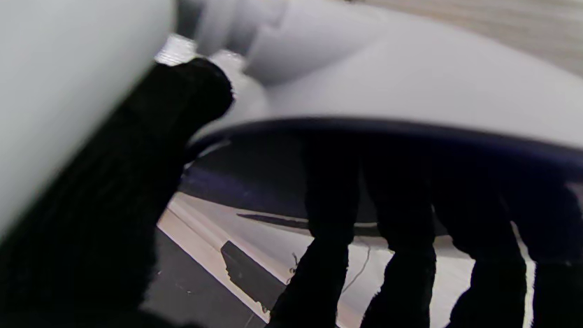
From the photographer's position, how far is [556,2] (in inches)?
3.29

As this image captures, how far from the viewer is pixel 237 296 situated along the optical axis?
624mm

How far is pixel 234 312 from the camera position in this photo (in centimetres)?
61.0

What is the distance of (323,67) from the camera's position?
6.6 centimetres

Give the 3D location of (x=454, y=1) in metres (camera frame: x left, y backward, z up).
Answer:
(-0.046, -0.101, 0.046)

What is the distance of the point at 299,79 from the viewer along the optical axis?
0.067 m

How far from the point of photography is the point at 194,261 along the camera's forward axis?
694 mm

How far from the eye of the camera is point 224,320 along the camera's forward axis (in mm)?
606

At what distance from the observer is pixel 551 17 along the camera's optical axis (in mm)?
87

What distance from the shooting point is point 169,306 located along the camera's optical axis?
650 mm
